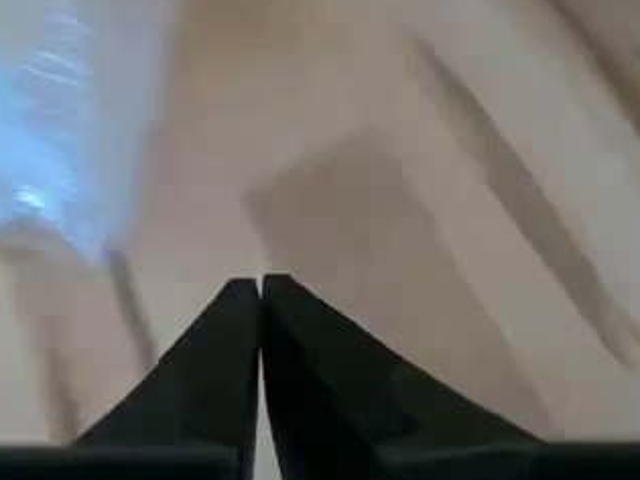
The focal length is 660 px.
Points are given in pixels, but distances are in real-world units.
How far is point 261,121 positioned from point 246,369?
146mm

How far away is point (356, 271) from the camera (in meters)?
0.19

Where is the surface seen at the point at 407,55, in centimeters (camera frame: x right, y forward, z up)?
(2.5, 19.9, 5.5)

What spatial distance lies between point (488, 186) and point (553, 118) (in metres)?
0.02

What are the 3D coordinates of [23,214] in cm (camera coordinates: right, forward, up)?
(-11.0, 23.0, 0.9)

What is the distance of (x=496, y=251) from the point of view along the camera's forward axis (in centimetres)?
18.0

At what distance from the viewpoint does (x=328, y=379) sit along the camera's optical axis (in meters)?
0.07

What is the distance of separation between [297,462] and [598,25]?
0.15 metres

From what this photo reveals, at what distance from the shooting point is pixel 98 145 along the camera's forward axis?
8.93 inches

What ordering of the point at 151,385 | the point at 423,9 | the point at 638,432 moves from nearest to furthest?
the point at 151,385 < the point at 638,432 < the point at 423,9

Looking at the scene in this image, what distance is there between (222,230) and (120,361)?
53 mm

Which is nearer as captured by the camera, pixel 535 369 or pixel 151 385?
pixel 151 385

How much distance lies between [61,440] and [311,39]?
5.97 inches

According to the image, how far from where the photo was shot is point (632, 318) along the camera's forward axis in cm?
16.8

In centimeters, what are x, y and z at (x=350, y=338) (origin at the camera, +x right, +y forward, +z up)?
(0.3, 8.2, -1.2)

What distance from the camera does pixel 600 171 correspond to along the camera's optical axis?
177mm

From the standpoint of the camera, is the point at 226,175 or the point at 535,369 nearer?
the point at 535,369

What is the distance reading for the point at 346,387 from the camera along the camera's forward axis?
7.0cm

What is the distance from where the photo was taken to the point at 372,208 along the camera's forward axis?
19.2cm

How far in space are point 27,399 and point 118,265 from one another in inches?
2.18

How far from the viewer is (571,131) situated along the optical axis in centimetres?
18.1

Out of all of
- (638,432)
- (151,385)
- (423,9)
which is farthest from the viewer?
(423,9)
